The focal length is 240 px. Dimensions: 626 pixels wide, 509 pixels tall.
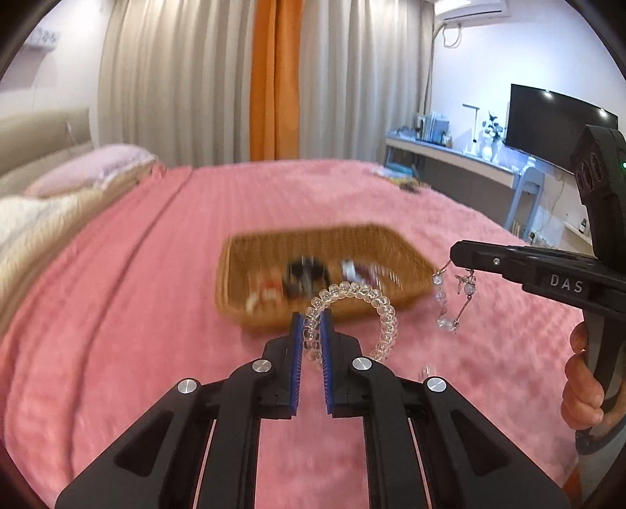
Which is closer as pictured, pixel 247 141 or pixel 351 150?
pixel 247 141

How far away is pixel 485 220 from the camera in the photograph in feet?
2.30

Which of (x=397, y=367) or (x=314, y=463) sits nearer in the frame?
(x=314, y=463)

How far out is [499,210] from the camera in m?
1.32

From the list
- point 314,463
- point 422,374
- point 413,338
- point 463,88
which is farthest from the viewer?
point 463,88

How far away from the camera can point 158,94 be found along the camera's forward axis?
1.29 meters

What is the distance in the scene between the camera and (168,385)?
0.665ft

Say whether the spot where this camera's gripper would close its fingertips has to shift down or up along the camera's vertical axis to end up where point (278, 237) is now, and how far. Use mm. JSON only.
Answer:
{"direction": "up", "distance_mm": 71}

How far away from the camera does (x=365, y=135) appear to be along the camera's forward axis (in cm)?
201.1

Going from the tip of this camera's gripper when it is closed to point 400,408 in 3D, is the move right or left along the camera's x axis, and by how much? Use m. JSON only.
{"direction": "right", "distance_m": 0.025}

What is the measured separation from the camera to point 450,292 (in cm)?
35.8

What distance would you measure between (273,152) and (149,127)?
1114mm

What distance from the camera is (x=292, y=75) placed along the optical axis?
1.57 metres

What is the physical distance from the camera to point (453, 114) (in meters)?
1.71

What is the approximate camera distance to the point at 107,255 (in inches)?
15.24

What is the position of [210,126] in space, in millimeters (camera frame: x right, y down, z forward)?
(-804, -1051, 1579)

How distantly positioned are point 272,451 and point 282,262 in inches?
11.43

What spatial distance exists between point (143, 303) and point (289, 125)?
6.236ft

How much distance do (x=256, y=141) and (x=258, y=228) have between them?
157.1 centimetres

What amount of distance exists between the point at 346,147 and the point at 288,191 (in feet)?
4.97

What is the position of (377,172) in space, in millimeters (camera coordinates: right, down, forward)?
(344, -454, 1176)

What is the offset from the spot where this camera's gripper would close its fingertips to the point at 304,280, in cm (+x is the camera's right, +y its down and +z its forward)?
(-1.0, -0.7, 18.2)

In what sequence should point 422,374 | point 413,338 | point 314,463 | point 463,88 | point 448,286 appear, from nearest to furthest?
point 314,463, point 422,374, point 413,338, point 448,286, point 463,88

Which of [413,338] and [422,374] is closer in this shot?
[422,374]

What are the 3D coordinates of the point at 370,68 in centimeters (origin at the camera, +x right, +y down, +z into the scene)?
(54.1, -175.9, 166.7)

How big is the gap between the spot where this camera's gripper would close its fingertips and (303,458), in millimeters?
141

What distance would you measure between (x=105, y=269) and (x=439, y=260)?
0.68 m
